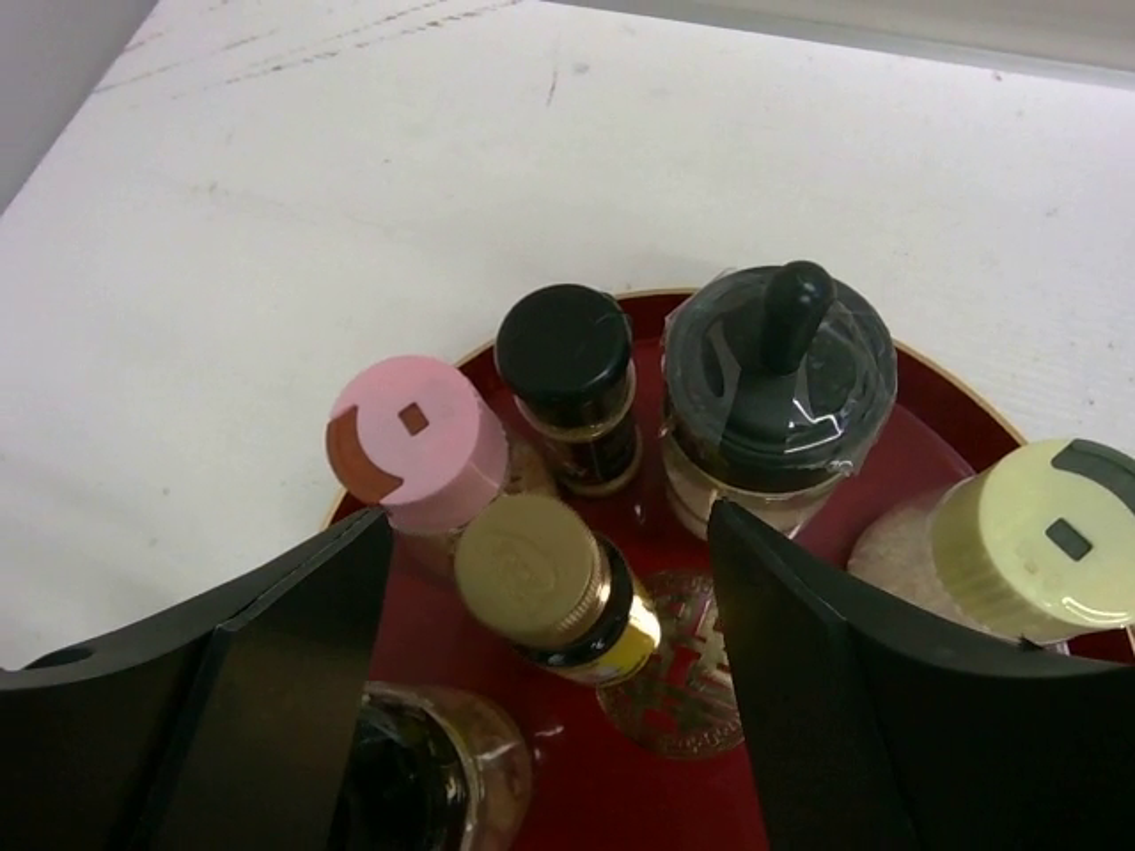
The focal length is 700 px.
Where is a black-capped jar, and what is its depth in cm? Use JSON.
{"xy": [564, 346], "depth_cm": 20.6}
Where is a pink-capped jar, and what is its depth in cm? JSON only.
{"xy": [419, 447], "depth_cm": 19.6}
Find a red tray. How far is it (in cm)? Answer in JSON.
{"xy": [609, 793], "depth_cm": 25.6}
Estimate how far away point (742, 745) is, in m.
0.255
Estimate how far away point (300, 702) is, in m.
0.101
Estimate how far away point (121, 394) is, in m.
0.352
